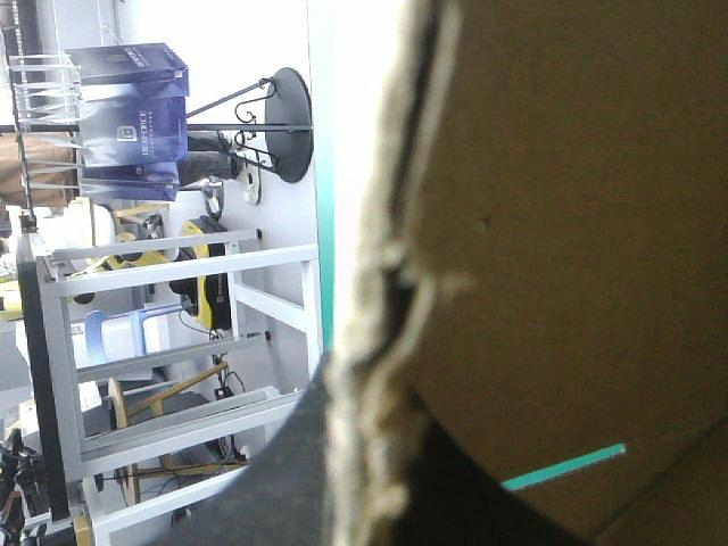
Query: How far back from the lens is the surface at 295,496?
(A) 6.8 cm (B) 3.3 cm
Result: (A) 6.8 cm
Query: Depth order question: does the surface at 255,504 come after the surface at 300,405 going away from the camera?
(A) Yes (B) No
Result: (B) No
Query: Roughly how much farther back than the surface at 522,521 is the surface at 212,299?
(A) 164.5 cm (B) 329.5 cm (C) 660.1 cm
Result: (B) 329.5 cm
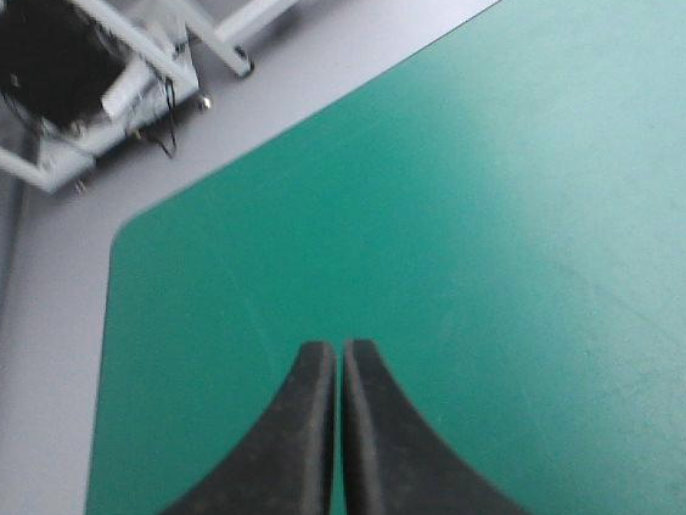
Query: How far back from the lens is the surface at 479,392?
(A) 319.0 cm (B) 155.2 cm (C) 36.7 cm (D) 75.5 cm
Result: (C) 36.7 cm
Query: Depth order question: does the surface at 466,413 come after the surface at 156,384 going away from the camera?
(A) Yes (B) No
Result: (B) No
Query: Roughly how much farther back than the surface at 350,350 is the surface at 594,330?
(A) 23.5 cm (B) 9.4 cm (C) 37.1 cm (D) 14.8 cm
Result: (A) 23.5 cm
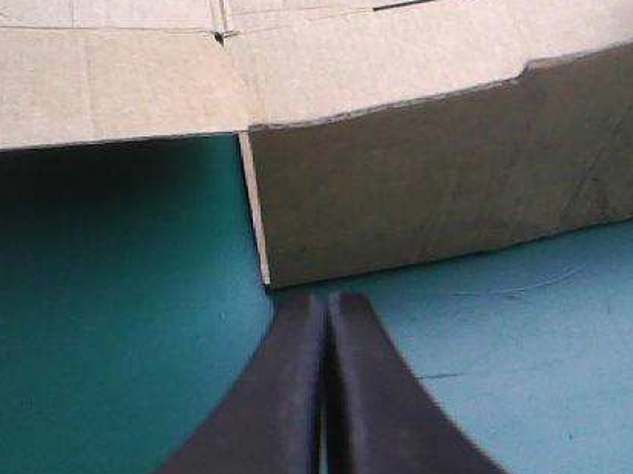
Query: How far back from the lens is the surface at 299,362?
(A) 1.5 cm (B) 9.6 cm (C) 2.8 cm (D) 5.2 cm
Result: (B) 9.6 cm
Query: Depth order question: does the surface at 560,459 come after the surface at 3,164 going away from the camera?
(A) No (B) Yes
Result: (A) No
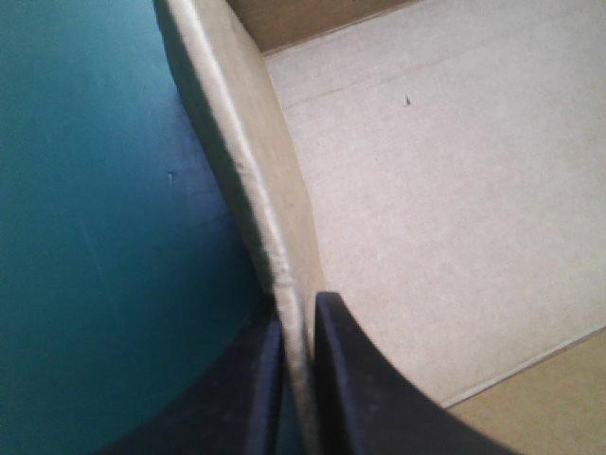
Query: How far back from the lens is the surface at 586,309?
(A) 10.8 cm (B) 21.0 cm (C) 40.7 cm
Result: (B) 21.0 cm
